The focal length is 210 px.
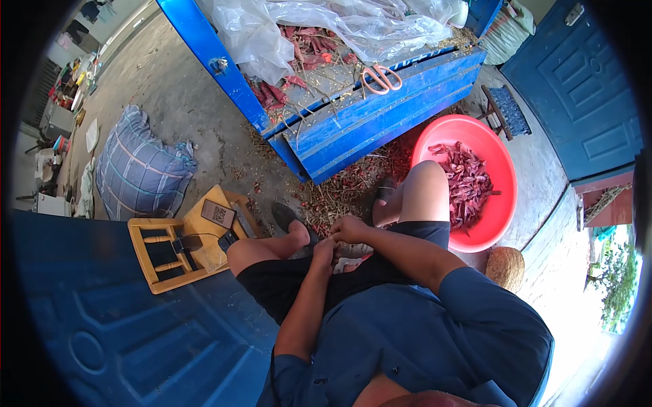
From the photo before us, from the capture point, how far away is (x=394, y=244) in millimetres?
450

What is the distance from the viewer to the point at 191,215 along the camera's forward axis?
0.736 meters

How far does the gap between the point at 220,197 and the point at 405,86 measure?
743 mm

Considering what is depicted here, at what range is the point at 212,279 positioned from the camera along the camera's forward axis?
0.759 metres

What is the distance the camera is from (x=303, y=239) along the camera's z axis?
0.877m

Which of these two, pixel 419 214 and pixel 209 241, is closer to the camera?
pixel 419 214

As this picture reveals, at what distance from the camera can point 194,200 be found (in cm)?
106.9

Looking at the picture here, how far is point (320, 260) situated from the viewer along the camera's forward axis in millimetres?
513

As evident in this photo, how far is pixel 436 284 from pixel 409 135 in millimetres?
884

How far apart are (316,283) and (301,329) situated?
0.123 metres

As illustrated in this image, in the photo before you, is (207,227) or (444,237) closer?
(444,237)

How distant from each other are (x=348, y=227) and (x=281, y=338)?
0.329 m

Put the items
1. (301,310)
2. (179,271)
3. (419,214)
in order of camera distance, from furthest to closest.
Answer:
1. (179,271)
2. (419,214)
3. (301,310)

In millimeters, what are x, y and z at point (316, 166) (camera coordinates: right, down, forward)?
(-44, -107, 623)

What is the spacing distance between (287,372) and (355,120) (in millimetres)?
602

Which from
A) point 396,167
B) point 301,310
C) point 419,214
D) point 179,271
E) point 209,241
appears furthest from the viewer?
point 396,167

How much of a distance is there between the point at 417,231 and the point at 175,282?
0.804 m

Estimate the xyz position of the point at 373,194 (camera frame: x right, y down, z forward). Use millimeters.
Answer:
(210, -36, 1013)

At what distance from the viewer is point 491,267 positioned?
35.14 inches

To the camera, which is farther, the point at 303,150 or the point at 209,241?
the point at 209,241

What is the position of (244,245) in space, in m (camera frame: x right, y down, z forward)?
(-0.249, 0.126, 0.554)

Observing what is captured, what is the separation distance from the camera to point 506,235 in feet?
3.208

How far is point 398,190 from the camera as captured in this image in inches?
25.47
